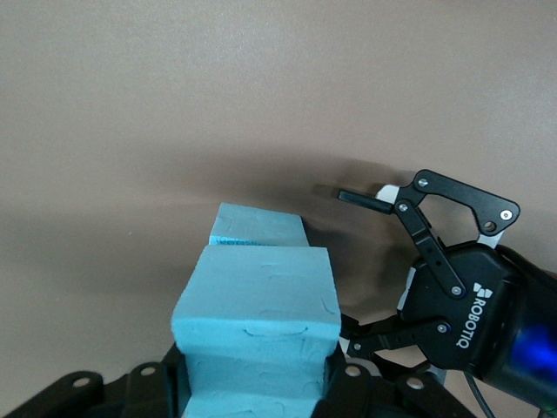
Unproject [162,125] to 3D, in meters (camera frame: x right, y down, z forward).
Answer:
(-0.079, -0.058, 0.224)

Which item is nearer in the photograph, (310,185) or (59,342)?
(310,185)

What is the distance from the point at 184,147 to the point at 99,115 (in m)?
0.057

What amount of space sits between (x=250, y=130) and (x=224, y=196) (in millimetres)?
51

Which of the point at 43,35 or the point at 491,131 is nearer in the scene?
the point at 43,35

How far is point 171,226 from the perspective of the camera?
24.7 cm

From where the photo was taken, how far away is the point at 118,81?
0.213 meters

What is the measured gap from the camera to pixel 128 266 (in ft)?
0.835

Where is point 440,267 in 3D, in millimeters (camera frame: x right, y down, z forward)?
(85, 29, 179)

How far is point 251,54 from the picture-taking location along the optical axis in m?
0.215

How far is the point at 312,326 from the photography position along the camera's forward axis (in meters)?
0.119

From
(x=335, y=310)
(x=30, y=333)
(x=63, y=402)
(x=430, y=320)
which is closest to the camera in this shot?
(x=63, y=402)

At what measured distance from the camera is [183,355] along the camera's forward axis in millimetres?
129

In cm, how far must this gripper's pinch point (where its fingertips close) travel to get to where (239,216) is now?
8.7

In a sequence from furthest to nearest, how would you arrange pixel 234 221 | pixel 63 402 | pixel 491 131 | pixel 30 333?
pixel 30 333, pixel 491 131, pixel 234 221, pixel 63 402

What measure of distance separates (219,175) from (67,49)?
0.119 m

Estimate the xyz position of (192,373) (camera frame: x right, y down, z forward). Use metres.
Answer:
(-0.033, 0.061, 0.127)

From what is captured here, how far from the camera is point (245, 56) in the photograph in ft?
0.704

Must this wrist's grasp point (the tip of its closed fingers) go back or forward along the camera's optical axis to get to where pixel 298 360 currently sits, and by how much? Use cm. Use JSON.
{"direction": "back", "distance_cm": 4.0}

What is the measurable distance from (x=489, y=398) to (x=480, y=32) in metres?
0.324

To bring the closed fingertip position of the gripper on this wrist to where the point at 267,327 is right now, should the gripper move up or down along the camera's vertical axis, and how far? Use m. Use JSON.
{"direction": "up", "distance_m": 0.022}

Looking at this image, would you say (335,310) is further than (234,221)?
No

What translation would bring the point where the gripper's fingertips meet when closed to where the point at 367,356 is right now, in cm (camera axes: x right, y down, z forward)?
(6.5, 2.8, 4.7)

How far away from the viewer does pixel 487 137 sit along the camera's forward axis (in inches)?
9.69

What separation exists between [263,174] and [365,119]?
81 millimetres

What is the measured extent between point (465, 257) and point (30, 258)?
0.952ft

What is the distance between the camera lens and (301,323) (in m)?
0.119
